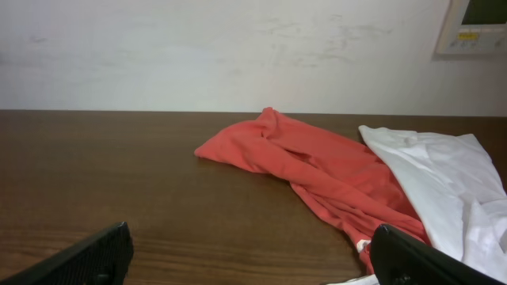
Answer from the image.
Hey, is the red fabric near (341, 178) within 200 mm of your fingertips right now? Answer yes or no. -> No.
